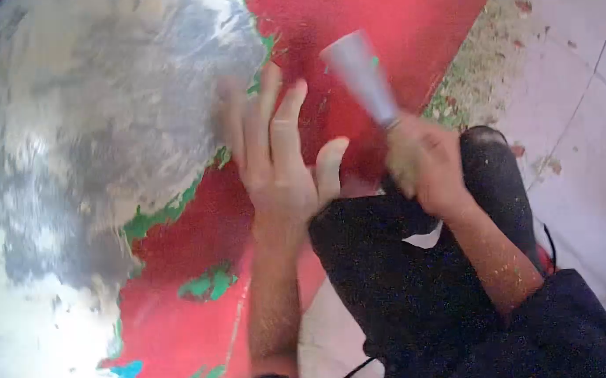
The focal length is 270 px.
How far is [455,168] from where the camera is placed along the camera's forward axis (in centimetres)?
25.2

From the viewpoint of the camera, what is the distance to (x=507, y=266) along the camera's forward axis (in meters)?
0.259

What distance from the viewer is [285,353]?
1.014 ft

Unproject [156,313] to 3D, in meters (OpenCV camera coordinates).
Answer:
(-0.238, 0.179, 0.344)

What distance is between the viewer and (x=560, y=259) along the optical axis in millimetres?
614

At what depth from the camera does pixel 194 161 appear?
26.4 centimetres

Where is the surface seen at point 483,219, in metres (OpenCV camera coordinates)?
(0.206, 0.030, 0.261)

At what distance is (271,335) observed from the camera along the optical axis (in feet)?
1.017

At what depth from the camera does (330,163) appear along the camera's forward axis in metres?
0.216

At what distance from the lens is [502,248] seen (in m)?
0.260

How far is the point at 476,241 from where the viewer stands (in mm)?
273
